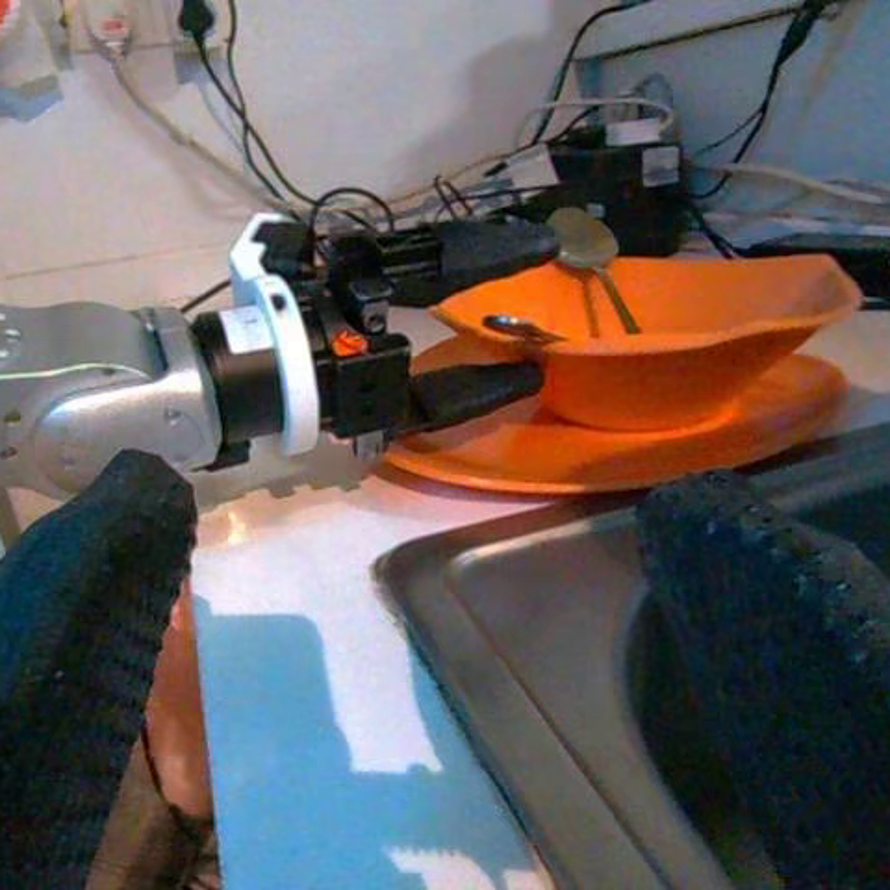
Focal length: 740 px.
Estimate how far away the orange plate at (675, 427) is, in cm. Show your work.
Physical size ≈ 18.6 cm
Opposite edges: (411, 471), (839, 401)
Apparent size = sqrt((839 - 411)^2 + (471 - 401)^2) = 434 px
Depth = focal length * physical size / apparent size = 740 * 18.6 / 434 = 31.7 cm
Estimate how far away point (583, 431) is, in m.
0.335
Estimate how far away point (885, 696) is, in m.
0.061
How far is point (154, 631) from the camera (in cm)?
8.6
